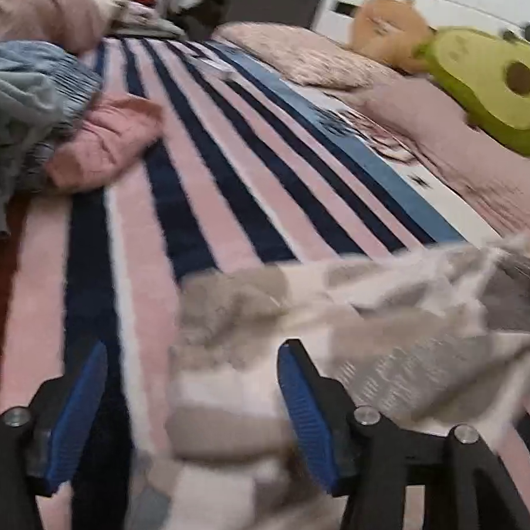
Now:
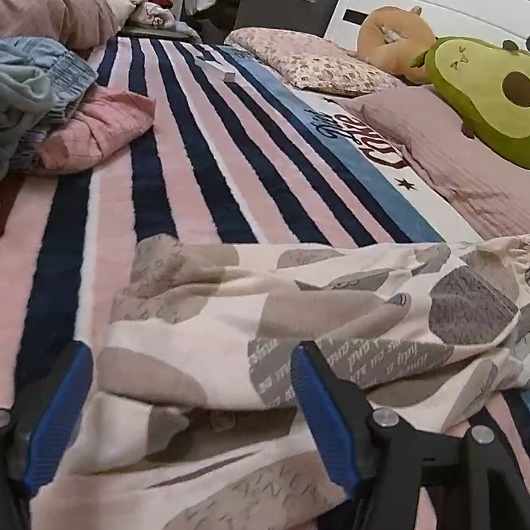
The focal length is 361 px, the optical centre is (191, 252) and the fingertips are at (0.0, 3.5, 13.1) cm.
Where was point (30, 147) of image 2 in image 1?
[37, 164]
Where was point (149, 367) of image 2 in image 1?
[232, 421]
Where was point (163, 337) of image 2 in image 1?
[239, 388]
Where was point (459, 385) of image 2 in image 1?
[505, 391]
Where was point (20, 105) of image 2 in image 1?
[24, 118]
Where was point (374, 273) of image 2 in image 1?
[416, 286]
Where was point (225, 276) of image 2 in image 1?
[285, 311]
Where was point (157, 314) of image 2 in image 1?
[228, 364]
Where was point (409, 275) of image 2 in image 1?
[449, 285]
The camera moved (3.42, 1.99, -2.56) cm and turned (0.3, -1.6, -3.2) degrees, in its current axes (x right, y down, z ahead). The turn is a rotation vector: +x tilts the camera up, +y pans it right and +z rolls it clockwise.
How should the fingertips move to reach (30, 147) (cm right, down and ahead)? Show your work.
Match in image 1: (37, 164)
Lens distortion: too large to triangulate
Depth ≈ 30.6 cm
Right of the camera ≈ -15.1 cm
Down from the camera ≈ -9.8 cm
Offset = (right, down, depth) - fingertips = (-15.1, -9.8, 30.6) - (0.0, 3.5, 13.1) = (-15.1, -13.3, 17.5) cm
Would the fingertips close on that exact spot? no
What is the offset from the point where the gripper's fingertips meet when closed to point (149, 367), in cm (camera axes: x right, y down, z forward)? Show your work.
Match in image 1: (232, 421)
Lens distortion: large, but it mostly cancels out here
With the camera's turn undone = (232, 421) rotated by (-0.3, 1.6, 3.2) degrees = (233, 426)
Disparity in x = 233 - 149 = 84 px
Pixels from centre = 233 - 191 = 42 px
Depth = (focal length * move right - pixels from centre * move ahead) / disparity = (361 * 3.42 - 42 * (-2.56)) / 84 = (1234.62 - (-107.52)) / 84 = 1342.14 / 84 = 16.0 cm
Right of the camera ≈ -1.9 cm
Down from the camera ≈ 5.3 cm
Offset = (right, down, depth) - fingertips = (-1.9, 5.3, 16.0) - (0.0, 3.5, 13.1) = (-1.9, 1.8, 2.9) cm
Would the fingertips close on that exact spot? no
